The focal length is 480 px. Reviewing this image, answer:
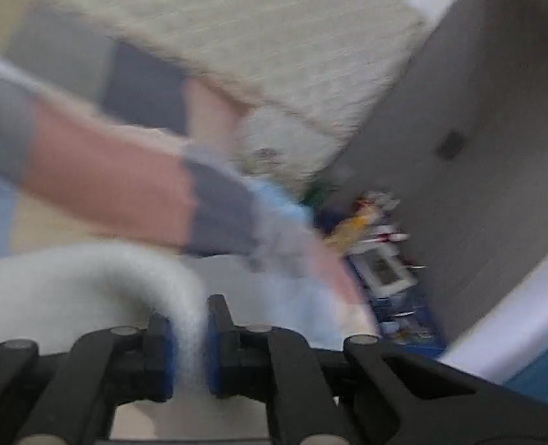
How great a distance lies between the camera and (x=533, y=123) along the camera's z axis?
3.802 feet

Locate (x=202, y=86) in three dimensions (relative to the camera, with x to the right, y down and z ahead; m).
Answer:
(-0.137, -0.266, 0.919)

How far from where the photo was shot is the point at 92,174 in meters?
0.609

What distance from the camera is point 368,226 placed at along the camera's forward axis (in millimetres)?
1324

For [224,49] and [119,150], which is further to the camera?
[224,49]

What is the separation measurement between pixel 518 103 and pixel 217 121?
862 mm

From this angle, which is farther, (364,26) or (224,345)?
(364,26)

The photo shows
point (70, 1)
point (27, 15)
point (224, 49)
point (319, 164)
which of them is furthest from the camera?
point (319, 164)

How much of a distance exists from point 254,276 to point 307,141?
1.606 feet

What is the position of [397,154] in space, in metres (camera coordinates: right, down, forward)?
(0.342, -0.180, 1.289)

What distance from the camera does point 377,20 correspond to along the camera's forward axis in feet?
3.295

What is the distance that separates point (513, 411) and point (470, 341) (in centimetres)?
129.7

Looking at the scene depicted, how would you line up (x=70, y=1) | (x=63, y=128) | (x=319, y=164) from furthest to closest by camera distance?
(x=319, y=164) → (x=70, y=1) → (x=63, y=128)

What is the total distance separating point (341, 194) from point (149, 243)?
2.427ft

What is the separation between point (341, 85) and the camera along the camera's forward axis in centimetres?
107.2

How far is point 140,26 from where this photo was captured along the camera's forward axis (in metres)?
0.834

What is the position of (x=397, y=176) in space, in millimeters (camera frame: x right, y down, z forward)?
(353, -125, 1346)

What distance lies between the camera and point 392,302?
118.2 cm

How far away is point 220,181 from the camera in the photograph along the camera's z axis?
778mm

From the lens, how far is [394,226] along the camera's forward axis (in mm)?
1428

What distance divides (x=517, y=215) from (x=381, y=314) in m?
0.445

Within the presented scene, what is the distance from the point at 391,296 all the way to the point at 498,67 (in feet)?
2.252

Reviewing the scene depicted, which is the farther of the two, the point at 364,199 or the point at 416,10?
the point at 364,199
